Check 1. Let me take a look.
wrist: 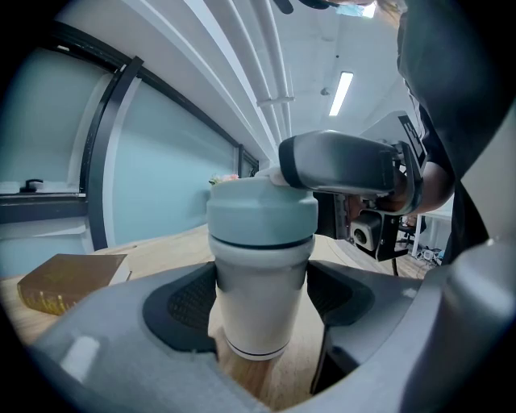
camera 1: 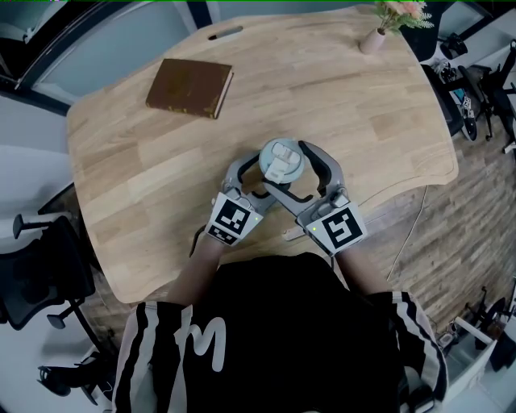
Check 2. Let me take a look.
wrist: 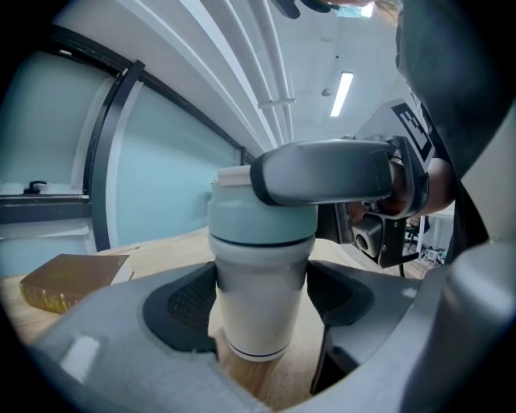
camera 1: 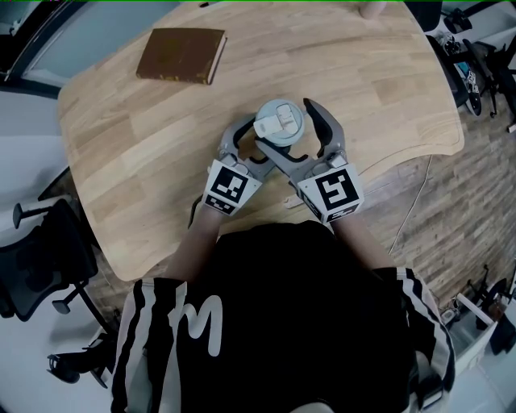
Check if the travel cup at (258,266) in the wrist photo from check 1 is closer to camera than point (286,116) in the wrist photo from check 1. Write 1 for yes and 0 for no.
1
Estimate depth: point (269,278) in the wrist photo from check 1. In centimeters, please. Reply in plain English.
In camera coordinates, point (269,278) in the wrist photo from check 1 has a depth of 6.6 centimetres.
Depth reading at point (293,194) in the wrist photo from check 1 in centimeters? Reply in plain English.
The camera is separated from point (293,194) in the wrist photo from check 1 by 6.3 centimetres.
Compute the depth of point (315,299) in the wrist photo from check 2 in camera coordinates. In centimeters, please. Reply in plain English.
Point (315,299) in the wrist photo from check 2 lies at roughly 7.3 centimetres from the camera.
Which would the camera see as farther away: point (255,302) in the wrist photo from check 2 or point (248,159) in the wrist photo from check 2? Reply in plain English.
Of point (255,302) in the wrist photo from check 2 and point (248,159) in the wrist photo from check 2, the camera is farther from point (248,159) in the wrist photo from check 2.
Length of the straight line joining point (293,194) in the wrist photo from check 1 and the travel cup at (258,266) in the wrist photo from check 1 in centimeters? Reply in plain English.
Point (293,194) in the wrist photo from check 1 and the travel cup at (258,266) in the wrist photo from check 1 sit about 4.4 centimetres from each other.
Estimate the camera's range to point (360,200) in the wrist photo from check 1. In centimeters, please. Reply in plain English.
The depth of point (360,200) in the wrist photo from check 1 is 12.7 centimetres.
